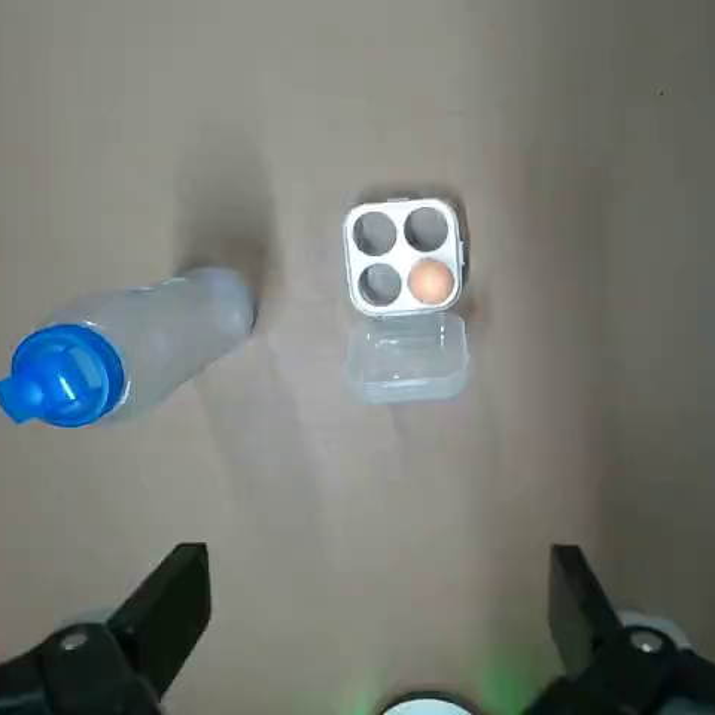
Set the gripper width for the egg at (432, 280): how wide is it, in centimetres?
3.7 cm

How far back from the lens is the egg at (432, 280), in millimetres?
509 mm

